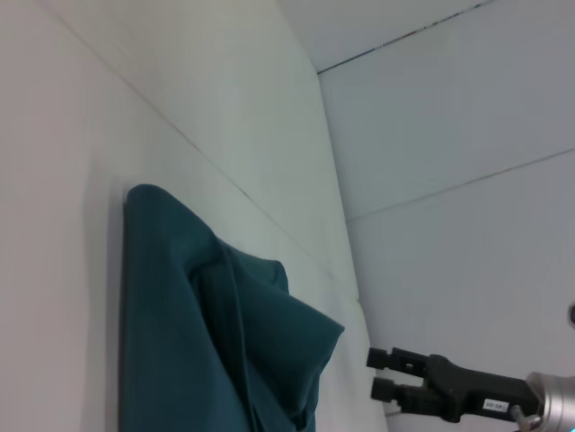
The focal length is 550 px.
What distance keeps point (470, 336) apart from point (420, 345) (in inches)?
3.39

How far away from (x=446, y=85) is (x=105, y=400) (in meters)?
0.984

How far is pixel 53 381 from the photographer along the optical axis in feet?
0.996

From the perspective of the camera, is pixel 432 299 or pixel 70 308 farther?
pixel 432 299

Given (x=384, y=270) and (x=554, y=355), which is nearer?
(x=554, y=355)

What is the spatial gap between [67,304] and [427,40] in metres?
1.055

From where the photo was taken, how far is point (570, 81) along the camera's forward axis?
1.015m

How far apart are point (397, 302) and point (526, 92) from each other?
468 millimetres

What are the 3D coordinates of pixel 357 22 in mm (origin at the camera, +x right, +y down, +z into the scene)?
(159, -418, 1165)

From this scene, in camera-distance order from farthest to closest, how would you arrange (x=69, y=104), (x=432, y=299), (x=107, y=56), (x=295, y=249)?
(x=432, y=299), (x=295, y=249), (x=107, y=56), (x=69, y=104)

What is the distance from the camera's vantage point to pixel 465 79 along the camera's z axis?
1112 mm

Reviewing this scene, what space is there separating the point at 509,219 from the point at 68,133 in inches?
31.97

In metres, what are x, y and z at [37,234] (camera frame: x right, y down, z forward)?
(-0.144, 0.009, 0.325)

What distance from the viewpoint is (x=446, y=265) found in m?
0.997

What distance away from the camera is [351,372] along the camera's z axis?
0.833 meters

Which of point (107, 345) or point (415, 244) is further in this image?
point (415, 244)

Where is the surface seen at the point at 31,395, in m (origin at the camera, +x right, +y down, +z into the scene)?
(-0.130, 0.091, 0.288)

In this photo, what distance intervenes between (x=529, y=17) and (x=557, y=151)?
0.304 metres

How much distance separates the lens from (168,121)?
0.525 m

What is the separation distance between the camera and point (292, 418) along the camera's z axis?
19.51 inches

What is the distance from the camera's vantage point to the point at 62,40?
1.340ft

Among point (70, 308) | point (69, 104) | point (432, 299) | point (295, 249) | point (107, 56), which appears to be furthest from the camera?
point (432, 299)

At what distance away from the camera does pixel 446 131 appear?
1091 mm
